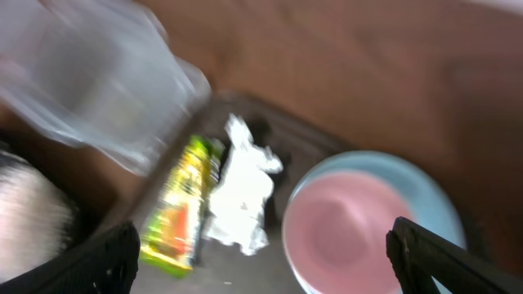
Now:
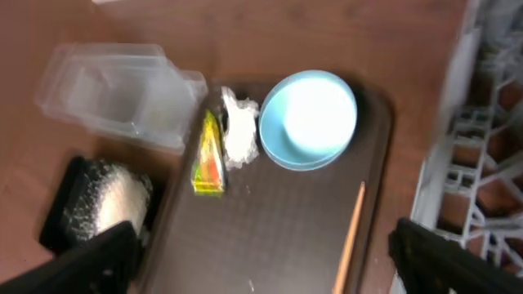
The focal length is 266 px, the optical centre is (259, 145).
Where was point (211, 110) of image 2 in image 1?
[203, 136]
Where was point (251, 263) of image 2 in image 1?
out of view
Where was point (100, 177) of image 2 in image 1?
[2, 165]
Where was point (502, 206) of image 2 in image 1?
out of view
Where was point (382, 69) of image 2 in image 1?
[469, 177]
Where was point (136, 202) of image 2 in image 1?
[45, 228]
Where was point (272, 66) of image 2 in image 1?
[311, 105]
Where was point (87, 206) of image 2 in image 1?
out of view
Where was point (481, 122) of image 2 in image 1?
out of view
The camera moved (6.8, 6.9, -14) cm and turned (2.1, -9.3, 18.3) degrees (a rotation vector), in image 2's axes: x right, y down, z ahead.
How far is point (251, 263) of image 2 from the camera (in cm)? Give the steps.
Match in image 1: out of view, so can't triangulate
Depth ≈ 34.8 cm
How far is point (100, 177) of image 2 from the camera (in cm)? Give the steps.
Match in image 1: (2, 165)
Lens distortion: small
Corrected for the turn = (2, 165) rotated by (-2.1, 9.3, -18.3) degrees = (90, 236)
Disparity in y = 236 - 177 = 59 px
Pixels from centre = 236 - 145 = 91 px
Depth = (focal length * move down - pixels from centre * move ahead) / disparity = (266 * 6.9 - 91 * (-14)) / 59 = (1835.4 - (-1274)) / 59 = 3109.4 / 59 = 52.7 cm
